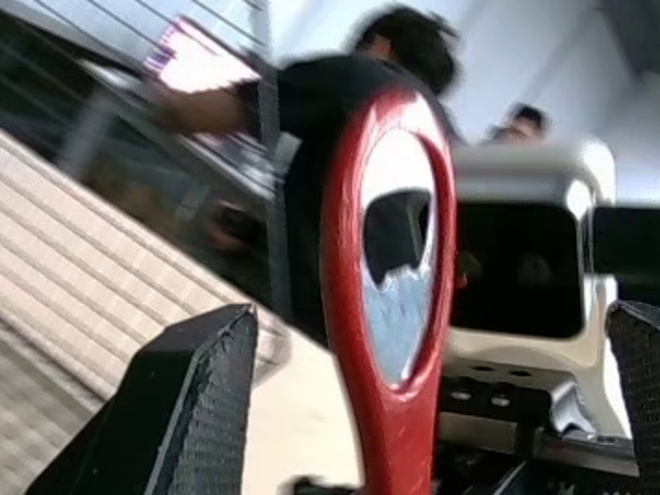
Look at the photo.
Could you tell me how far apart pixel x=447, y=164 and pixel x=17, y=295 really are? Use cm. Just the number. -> 31.8
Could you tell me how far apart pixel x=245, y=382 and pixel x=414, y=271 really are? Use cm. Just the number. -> 2.9
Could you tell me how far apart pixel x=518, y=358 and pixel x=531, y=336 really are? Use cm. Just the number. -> 0.9
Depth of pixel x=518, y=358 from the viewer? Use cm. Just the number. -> 18.9
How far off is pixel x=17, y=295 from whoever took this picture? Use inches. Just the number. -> 14.9
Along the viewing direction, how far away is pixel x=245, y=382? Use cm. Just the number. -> 10.2
